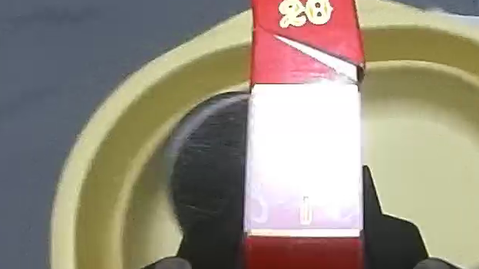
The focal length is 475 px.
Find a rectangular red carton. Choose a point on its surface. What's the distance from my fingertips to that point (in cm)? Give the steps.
Where the fingertips would meet: pixel (294, 194), depth ≈ 13.1 cm
Rectangular red carton: pixel (305, 164), depth ≈ 9.3 cm
Ahead = object depth - fingertip depth = 9.3 - 13.1 = -3.8 cm
Right of the fingertips ≈ 0.2 cm
Down from the fingertips ≈ -1.6 cm
Distance = sqrt(ahead^2 + right^2 + down^2) = sqrt((-3.8)^2 + 0.2^2 + (-1.6)^2) = 4.1 cm
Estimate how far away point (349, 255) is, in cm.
8.7
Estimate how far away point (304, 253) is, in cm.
8.8
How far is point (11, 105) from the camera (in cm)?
20.4
